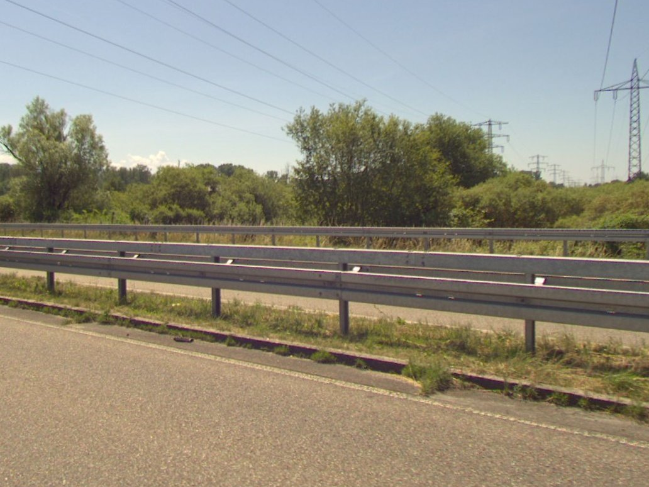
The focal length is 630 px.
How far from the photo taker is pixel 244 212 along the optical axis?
4441 centimetres

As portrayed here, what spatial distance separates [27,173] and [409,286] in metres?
48.6

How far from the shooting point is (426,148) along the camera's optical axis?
107 feet

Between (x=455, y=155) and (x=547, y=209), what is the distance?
25352 mm

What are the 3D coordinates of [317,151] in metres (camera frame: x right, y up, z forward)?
(-0.38, 4.55, 32.00)

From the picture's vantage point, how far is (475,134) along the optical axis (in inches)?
2457

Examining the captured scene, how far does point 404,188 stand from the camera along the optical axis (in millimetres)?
31576

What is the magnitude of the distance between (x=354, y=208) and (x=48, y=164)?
28191 mm

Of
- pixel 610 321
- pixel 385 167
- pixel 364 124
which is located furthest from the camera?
pixel 364 124

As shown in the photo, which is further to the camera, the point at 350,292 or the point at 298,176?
the point at 298,176

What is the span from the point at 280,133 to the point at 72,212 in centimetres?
2660

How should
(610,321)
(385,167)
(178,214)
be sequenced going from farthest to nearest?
(178,214), (385,167), (610,321)

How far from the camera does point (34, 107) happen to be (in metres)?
50.9

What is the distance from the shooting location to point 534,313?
19.1 feet

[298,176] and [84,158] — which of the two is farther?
[84,158]

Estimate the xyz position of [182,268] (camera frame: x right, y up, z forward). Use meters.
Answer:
(-1.91, -0.32, 8.24)

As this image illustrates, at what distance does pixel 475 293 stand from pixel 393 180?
27.0 meters

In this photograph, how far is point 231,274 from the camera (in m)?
7.69

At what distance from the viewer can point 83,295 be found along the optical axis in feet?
34.0

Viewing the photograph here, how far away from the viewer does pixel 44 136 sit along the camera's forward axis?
50.0m

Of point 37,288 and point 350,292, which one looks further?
point 37,288

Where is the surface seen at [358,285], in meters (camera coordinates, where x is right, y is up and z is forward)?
(0.34, -0.42, 6.80)

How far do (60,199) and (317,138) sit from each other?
91.1 feet
